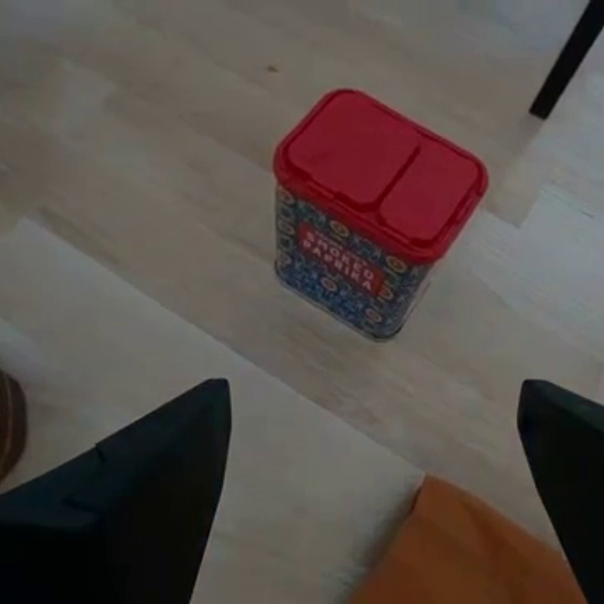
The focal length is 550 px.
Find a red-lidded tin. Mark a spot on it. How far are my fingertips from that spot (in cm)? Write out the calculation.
Where the fingertips would meet: pixel (378, 397), depth: about 10.9 cm
Red-lidded tin: pixel (381, 187), depth: about 18.1 cm
Ahead = object depth - fingertip depth = 18.1 - 10.9 = 7.2 cm
Right of the fingertips: about 0.8 cm
Down from the fingertips: about -5.7 cm
Straight-line distance = sqrt(ahead^2 + right^2 + down^2) = sqrt(7.2^2 + 0.8^2 + (-5.7)^2) = 9.2 cm
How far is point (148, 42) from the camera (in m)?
0.305
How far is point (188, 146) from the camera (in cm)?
27.9
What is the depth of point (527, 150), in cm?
29.9
